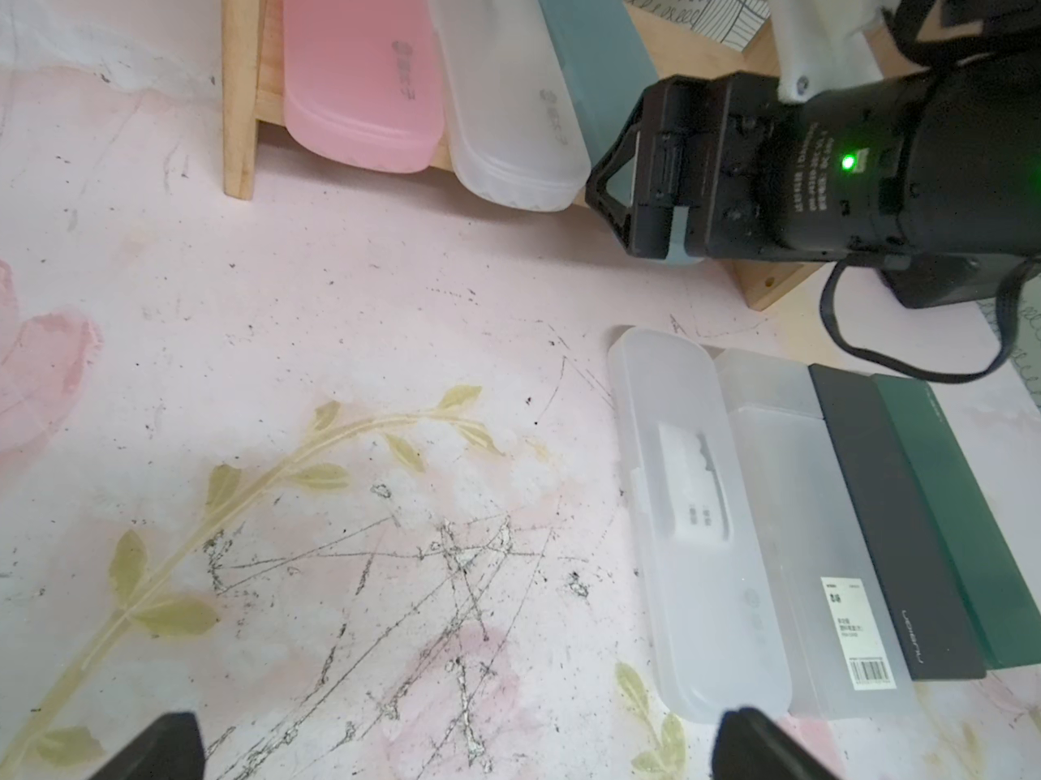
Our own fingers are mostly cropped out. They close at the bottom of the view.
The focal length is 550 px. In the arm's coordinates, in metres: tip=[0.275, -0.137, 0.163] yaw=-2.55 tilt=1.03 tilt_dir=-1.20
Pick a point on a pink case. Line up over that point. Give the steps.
Pink case: pixel (363, 75)
Spot straight below the gripper: (335, 756)
Gap right in the picture ≈ -0.029 m (measured in the arm's xy plane; from this camera angle, the point appears right of the landing spot)
Gap up in the picture ≈ 0.254 m
Picture right, in the arm's axes = (cos(yaw), sin(yaw)) = (cos(-2.55), sin(-2.55)) = (-0.830, -0.558)
Picture up, in the arm's axes = (-sin(yaw), cos(yaw)) = (0.558, -0.830)
Move = gap right · picture right + gap up · picture up = -0.029 · (-0.830, -0.558) + 0.254 · (0.558, -0.830) = (0.166, -0.195) m
Target = tip + move = (0.275, -0.137) + (0.166, -0.195) = (0.441, -0.332) m
Distance to move = √(0.166² + (-0.195)²) = 0.256 m
Lined up to begin with (within 0.02 m)? 0.256 ≥ 0.02, so no
